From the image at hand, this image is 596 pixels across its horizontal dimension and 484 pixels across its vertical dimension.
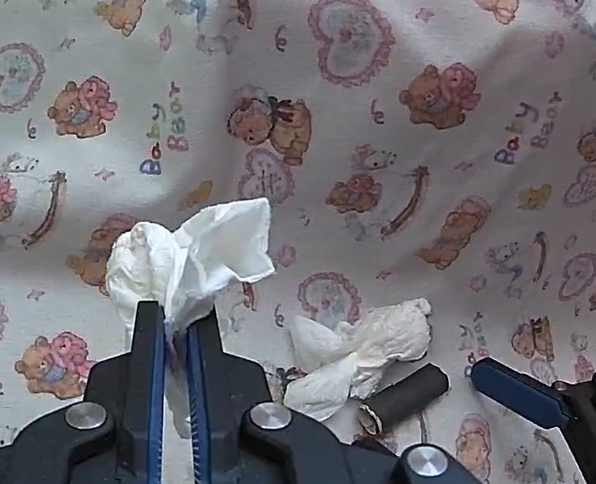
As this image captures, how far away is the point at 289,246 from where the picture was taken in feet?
0.784

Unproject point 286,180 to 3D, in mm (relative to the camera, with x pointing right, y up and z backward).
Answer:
(-5, 26, -218)

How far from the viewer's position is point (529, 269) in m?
0.264

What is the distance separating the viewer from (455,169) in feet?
0.711

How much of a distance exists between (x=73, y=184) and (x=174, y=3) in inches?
3.35

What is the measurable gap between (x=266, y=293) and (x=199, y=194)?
57 millimetres

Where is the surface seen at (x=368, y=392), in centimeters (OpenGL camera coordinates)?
(3.5, -7.0, -23.1)

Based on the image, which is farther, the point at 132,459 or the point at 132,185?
the point at 132,185

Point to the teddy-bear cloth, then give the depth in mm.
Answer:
[420, 6], 175 mm

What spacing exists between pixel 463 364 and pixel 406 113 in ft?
0.459

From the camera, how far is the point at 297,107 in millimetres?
199

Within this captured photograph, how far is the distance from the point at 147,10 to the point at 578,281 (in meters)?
0.285

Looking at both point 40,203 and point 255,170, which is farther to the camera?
point 255,170

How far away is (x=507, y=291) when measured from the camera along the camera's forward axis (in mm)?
270

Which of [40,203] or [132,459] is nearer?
[132,459]

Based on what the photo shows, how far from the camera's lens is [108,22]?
0.657 feet

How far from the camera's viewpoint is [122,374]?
80 mm

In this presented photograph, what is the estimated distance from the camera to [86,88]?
8.05 inches
